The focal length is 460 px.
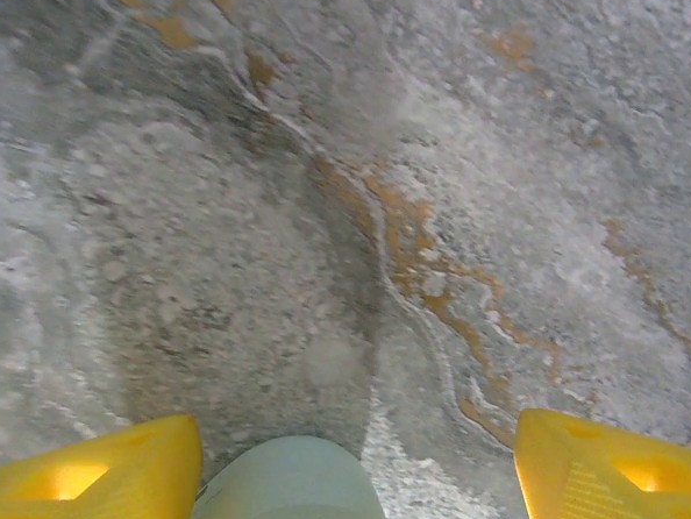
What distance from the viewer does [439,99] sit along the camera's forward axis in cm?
8.8

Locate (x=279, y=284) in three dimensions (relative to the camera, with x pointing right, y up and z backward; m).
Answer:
(-0.014, -0.005, -0.094)

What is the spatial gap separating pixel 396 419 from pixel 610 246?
0.065 meters

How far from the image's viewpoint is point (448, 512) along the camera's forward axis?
0.395 ft

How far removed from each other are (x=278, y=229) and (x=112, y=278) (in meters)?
0.034

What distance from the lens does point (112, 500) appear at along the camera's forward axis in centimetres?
6.2

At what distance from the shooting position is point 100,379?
9.4 centimetres

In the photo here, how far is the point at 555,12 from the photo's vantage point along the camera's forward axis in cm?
8.6

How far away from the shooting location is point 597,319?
10.9 cm

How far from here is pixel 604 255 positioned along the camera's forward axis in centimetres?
10.4

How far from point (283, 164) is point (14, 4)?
0.160 feet

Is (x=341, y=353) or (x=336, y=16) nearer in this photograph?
(x=336, y=16)

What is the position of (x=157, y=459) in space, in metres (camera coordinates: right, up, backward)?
(-0.031, -0.033, -0.076)

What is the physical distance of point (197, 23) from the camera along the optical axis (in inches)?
3.07

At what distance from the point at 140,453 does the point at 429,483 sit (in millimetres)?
75

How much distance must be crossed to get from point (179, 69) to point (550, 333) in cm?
9.8

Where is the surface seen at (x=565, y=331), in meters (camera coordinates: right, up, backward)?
(0.053, -0.017, -0.109)

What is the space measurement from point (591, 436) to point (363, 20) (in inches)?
3.28

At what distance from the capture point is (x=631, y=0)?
0.287 ft
